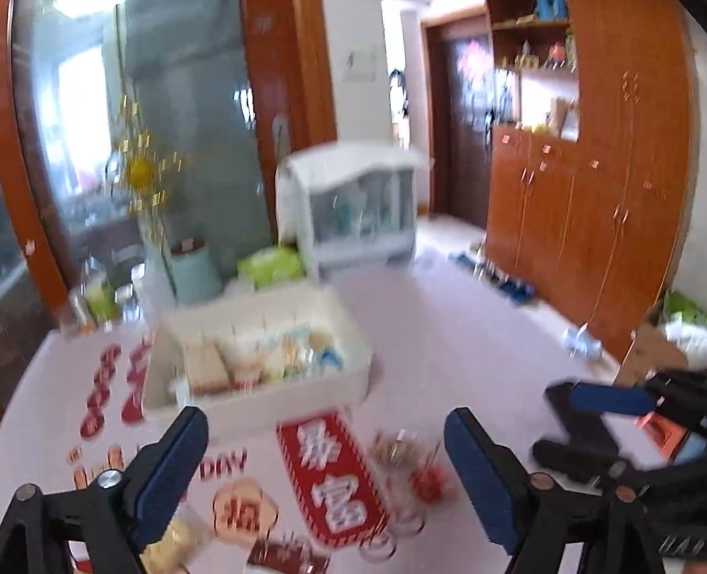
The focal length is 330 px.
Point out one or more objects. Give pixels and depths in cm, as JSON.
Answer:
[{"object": "green tissue pack", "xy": [271, 265], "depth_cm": 70.7}, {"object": "yellow pack", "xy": [174, 540], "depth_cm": 23.0}, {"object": "white bin", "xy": [271, 410], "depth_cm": 38.7}, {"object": "brown packet", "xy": [287, 559], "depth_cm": 25.1}, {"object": "teal canister", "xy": [195, 270], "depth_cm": 65.5}, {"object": "white covered cabinet", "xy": [352, 205], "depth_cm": 66.1}]

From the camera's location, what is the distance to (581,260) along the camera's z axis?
155.1 cm

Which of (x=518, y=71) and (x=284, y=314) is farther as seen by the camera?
(x=518, y=71)

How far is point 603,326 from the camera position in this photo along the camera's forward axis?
146.9cm

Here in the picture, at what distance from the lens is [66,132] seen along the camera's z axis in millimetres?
482

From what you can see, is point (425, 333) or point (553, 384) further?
point (425, 333)

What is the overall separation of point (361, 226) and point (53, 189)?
2.432 feet

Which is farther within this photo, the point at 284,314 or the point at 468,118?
the point at 468,118

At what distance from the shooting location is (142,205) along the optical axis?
2.109 ft

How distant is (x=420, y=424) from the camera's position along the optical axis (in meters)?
0.408

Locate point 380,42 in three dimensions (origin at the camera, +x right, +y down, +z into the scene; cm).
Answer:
(8.1, -60.6, 65.4)

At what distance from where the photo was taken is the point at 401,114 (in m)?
2.956

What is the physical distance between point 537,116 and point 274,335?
2250 millimetres

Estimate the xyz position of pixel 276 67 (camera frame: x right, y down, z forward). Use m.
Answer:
(-0.157, -0.504, 0.618)

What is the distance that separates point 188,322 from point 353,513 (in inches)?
16.35

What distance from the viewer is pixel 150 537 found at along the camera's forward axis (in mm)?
53

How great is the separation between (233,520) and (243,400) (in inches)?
5.82

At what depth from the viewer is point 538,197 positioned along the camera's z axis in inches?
68.56
